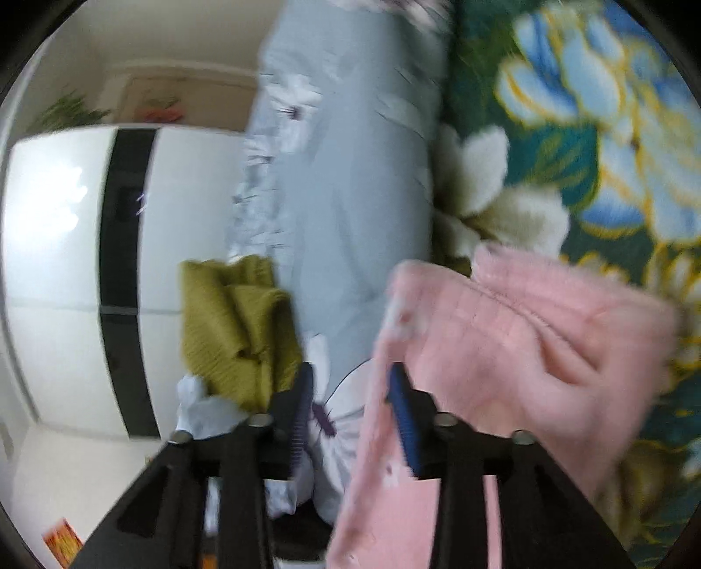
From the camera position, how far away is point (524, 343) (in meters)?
0.112

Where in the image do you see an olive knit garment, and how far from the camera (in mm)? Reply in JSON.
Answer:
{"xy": [237, 324], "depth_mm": 284}

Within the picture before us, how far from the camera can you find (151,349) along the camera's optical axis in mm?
1319

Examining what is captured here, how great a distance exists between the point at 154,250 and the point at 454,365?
1.565 m

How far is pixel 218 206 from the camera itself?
131.3 cm

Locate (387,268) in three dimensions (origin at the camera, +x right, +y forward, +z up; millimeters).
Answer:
(27, 183, 21)

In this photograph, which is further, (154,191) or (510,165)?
(154,191)

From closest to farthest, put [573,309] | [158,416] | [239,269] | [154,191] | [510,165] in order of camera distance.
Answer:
[573,309] < [510,165] < [239,269] < [154,191] < [158,416]

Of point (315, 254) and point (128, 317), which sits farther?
point (128, 317)

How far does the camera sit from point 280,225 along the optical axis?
0.353 m

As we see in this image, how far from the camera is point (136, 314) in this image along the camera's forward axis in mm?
1216

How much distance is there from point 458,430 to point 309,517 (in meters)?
0.323

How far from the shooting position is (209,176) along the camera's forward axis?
1220 millimetres

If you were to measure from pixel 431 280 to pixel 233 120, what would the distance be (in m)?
2.912

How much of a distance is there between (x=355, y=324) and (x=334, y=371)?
0.163ft

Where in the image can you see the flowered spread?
[570, 131]

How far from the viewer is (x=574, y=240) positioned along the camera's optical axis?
10.7 centimetres

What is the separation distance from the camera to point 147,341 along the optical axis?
1293mm

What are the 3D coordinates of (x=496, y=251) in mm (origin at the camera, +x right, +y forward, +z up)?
(80, 129, 25)
